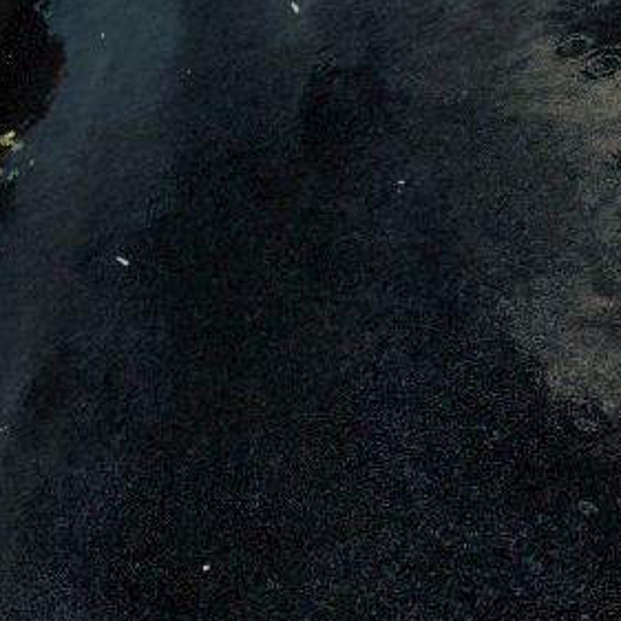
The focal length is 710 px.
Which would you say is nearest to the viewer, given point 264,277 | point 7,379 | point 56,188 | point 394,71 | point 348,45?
point 264,277

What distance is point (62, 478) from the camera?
4.22 metres

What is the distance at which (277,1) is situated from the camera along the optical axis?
7157 millimetres

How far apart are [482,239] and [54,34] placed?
8.05 m

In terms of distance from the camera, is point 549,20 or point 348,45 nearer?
point 549,20

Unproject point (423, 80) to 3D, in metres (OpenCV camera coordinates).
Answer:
(0.78, -1.69, 5.32)

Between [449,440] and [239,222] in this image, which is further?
[239,222]

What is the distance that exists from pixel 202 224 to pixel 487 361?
7.98 feet

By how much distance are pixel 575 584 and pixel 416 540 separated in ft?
1.96

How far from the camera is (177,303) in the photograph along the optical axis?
4.82 meters

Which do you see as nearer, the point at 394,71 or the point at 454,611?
the point at 454,611

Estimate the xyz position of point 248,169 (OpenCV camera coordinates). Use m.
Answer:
(-0.50, -1.12, 5.48)

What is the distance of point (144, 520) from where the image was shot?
3.83 metres

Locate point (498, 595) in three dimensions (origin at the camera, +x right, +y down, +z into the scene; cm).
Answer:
(68, 108, 306)

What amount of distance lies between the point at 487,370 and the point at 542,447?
0.46m

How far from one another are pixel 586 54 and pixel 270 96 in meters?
2.40

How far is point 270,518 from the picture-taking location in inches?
141

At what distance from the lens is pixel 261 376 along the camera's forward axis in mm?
4151

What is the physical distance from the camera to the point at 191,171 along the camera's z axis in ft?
19.0

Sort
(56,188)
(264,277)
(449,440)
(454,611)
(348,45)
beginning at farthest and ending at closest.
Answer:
(56,188) > (348,45) > (264,277) > (449,440) > (454,611)

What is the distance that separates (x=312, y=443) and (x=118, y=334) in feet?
5.89

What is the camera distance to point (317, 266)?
4536 mm

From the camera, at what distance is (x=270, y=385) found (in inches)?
161
